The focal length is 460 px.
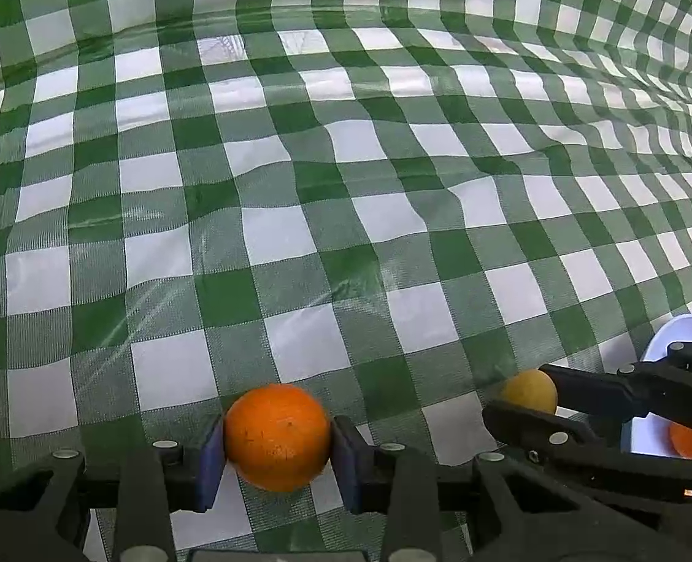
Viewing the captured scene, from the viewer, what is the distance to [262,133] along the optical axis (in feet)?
0.837

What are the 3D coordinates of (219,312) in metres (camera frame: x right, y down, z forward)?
(-0.056, 0.014, 0.196)

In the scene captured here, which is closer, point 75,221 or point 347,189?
point 75,221

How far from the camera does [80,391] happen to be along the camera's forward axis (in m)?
0.161

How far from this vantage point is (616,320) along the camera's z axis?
24.7 cm

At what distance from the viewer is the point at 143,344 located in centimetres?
17.9

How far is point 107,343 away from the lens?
0.174 metres

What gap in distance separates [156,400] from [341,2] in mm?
324

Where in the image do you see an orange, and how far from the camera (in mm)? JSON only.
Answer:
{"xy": [278, 437], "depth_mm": 130}

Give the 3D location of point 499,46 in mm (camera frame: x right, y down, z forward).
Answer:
(148, -217, 368)

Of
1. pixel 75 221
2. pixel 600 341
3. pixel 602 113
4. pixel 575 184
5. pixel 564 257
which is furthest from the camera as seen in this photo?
pixel 602 113

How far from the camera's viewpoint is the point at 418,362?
0.211m

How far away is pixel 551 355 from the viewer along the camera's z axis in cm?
22.9

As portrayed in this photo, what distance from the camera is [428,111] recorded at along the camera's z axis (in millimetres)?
297

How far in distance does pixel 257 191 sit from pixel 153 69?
13.9 centimetres

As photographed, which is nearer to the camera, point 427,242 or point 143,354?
point 143,354

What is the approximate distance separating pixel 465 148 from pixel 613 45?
362 millimetres

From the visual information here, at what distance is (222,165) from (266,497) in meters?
0.170
